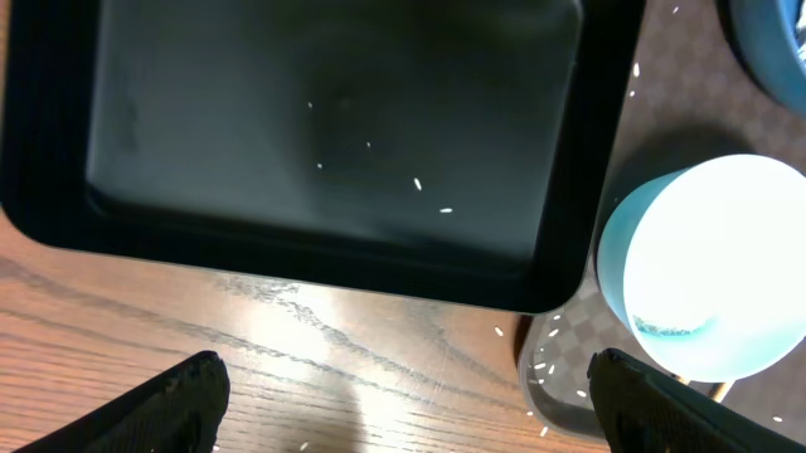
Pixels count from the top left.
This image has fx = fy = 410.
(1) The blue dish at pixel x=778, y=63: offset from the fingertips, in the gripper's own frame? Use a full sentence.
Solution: The fingertips will meet the blue dish at pixel x=778, y=63 after a gripper-frame move of 7.5 in right, 2.2 in up and 6.0 in forward.
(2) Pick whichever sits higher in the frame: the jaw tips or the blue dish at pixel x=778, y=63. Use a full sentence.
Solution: In the frame, the blue dish at pixel x=778, y=63 appears higher than the jaw tips.
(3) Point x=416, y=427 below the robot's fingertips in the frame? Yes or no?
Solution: Yes.
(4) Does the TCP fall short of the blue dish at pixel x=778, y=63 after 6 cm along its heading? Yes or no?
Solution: yes
